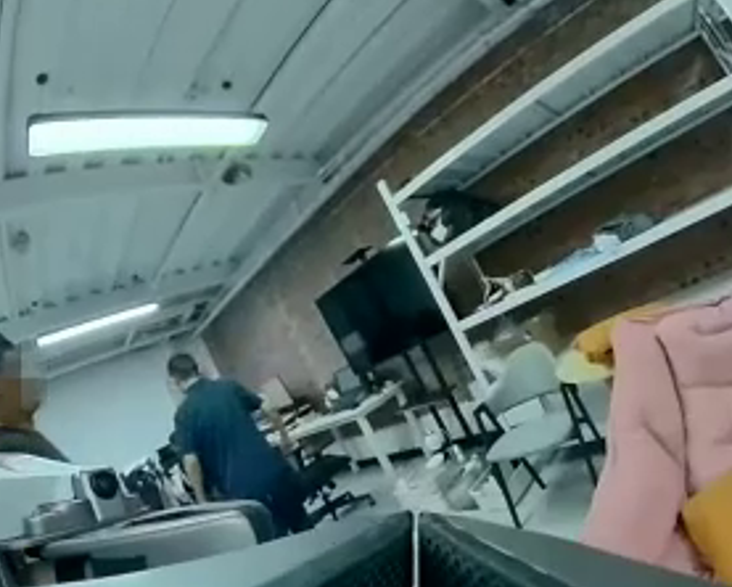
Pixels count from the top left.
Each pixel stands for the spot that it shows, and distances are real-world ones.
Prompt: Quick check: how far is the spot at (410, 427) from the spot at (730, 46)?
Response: 367.2 cm.

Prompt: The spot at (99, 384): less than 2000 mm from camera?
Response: No.

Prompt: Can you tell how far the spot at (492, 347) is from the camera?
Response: 220.9 cm.

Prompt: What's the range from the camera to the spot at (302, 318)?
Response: 440.5 cm.

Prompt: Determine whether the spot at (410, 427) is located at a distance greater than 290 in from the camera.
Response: No.

